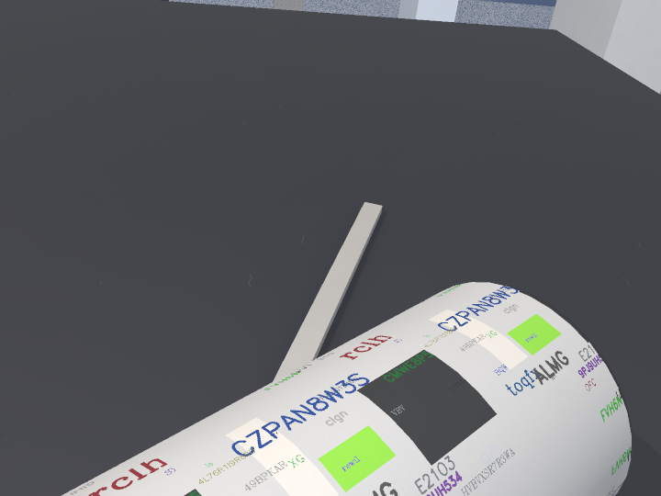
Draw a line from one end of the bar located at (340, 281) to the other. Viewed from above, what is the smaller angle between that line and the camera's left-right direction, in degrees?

roughly 74°

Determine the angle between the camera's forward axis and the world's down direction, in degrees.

roughly 58°

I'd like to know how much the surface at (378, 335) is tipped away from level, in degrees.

roughly 34°

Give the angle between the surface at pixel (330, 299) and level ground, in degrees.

roughly 0°

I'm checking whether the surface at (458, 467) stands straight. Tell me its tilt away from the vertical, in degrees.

roughly 59°

